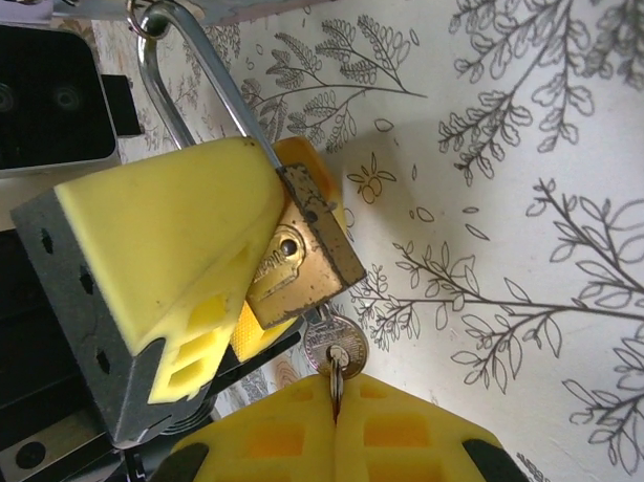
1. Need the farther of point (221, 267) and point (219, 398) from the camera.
Point (219, 398).
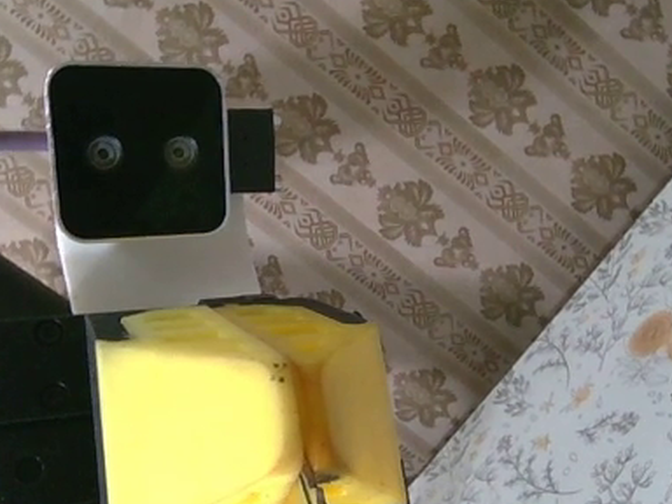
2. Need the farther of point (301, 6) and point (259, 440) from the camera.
Point (301, 6).
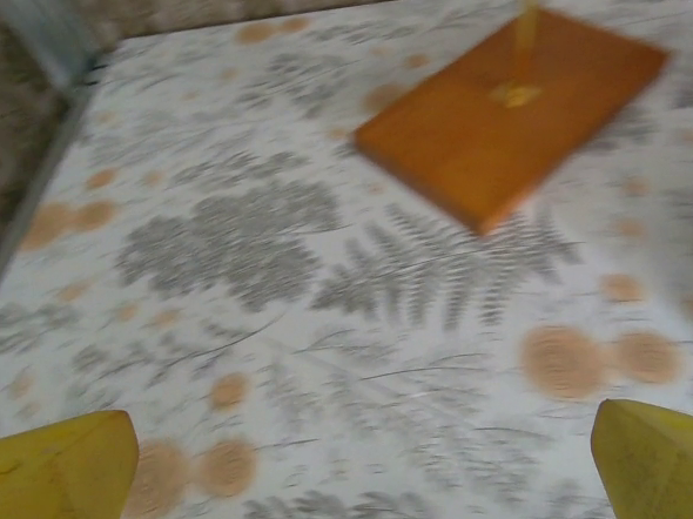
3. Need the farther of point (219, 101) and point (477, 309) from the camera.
Point (219, 101).
